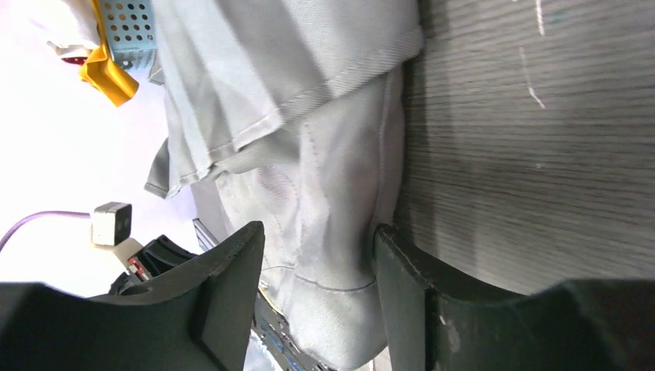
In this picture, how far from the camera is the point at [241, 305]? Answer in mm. 111
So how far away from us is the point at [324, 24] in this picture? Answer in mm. 124
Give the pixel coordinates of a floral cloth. floral cloth not visible
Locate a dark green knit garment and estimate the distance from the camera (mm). not visible
